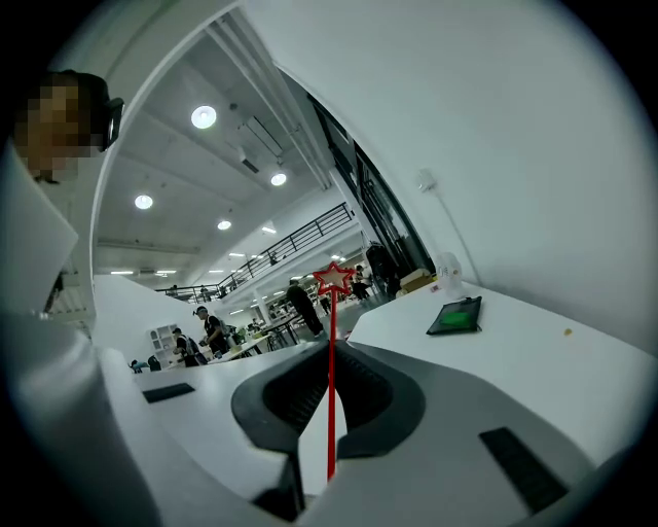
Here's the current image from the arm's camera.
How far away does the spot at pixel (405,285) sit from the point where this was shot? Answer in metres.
1.054 m
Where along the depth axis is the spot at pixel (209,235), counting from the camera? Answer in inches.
208.4 in
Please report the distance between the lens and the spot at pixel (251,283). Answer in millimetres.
5448 mm
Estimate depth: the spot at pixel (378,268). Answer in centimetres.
336.0 cm
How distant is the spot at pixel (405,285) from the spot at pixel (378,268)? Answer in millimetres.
2362 mm
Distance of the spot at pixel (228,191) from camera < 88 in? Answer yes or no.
no
